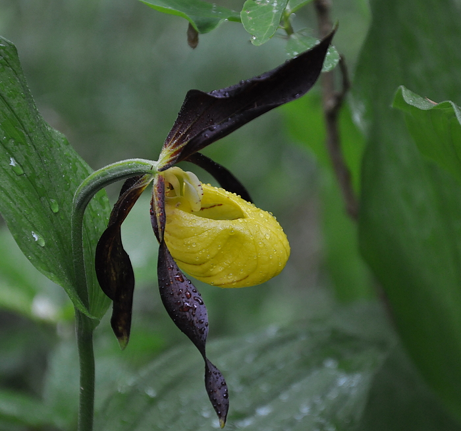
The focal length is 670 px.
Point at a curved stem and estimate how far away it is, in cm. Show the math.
Location: (83, 202)
Opposite edges: (80, 310), (118, 161)
Apparent span = sqrt((118 - 80)**2 + (310 - 161)**2) = 154 px
Actual span ~ 3.9 cm
Distance from the camera = focal length * actual span / apparent span = 670 * 3.9 / 154 = 17.0 cm
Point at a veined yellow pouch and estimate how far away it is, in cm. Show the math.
Location: (225, 240)
Opposite edges: (166, 217), (286, 261)
Apparent span = sqrt((286 - 166)**2 + (261 - 217)**2) = 128 px
Actual span ~ 3.4 cm
Distance from the camera = focal length * actual span / apparent span = 670 * 3.4 / 128 = 17.8 cm
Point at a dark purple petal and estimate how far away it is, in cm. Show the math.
Location: (190, 323)
Opposite edges: (160, 244), (224, 423)
Apparent span = sqrt((224 - 160)**2 + (423 - 244)**2) = 190 px
Actual span ~ 4.8 cm
Distance from the camera = focal length * actual span / apparent span = 670 * 4.8 / 190 = 16.9 cm
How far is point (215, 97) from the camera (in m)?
0.165
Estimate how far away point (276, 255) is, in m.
0.176
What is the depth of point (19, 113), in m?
0.172
